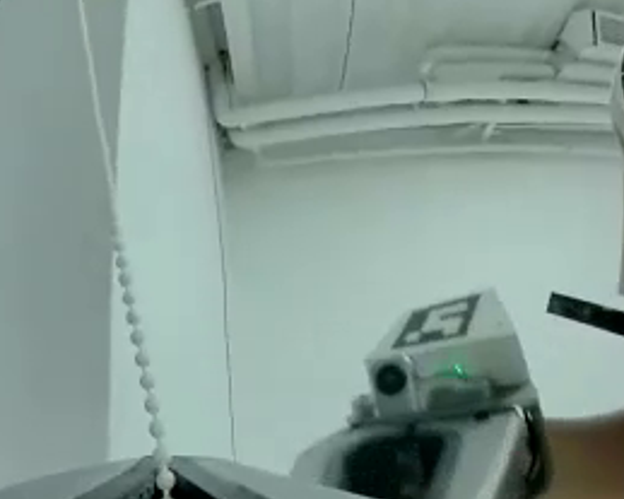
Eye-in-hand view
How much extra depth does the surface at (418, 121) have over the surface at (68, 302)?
68.4 in
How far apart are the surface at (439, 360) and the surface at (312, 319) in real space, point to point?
64.1 in
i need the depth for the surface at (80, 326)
8.7 in
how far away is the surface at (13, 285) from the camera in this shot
8.8 in
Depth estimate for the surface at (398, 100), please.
71.1 in
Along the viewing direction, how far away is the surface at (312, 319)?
71.7 in
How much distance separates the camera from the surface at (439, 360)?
8.6 in
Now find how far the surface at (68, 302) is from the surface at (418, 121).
79.2 in
